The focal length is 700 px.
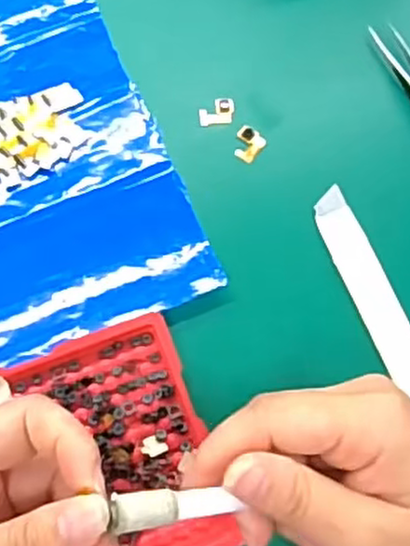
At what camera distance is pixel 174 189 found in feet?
1.12

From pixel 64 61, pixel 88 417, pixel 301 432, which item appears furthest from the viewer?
pixel 64 61

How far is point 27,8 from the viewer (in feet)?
1.23

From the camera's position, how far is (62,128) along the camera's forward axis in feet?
1.15

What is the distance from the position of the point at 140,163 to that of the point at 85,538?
18.7 centimetres

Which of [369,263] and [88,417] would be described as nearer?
[88,417]

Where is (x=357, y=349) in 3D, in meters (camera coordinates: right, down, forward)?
(0.068, 0.033, 0.316)

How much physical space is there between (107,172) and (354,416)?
0.18 meters

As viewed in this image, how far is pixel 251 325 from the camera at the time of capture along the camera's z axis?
31.9 cm

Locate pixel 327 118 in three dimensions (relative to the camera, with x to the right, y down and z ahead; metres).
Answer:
(0.064, -0.081, 0.358)

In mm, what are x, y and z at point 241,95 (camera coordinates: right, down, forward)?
(20, -94, 363)

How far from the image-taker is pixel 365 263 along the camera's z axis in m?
0.33

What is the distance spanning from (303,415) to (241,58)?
0.702 feet

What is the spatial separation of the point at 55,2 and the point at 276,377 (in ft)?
0.78

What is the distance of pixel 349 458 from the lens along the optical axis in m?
0.23

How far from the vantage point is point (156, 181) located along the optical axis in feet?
1.12

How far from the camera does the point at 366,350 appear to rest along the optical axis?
1.037ft

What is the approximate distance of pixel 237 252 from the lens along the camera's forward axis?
13.03 inches

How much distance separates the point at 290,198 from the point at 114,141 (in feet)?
0.31

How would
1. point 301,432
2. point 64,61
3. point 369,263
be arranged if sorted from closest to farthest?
point 301,432 → point 369,263 → point 64,61

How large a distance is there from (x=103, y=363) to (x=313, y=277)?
103 millimetres

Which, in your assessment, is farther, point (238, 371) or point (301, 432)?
point (238, 371)

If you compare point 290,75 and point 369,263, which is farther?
point 290,75
